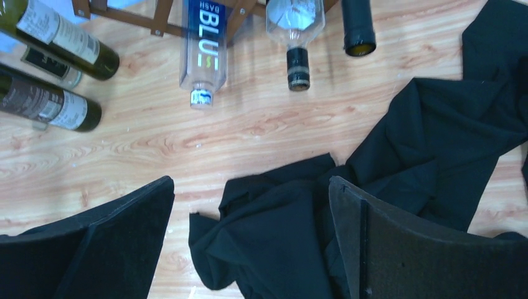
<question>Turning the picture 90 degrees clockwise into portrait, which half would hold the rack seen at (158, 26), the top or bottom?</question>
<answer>Top.</answer>
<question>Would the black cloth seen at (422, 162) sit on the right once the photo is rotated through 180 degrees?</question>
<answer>No.</answer>
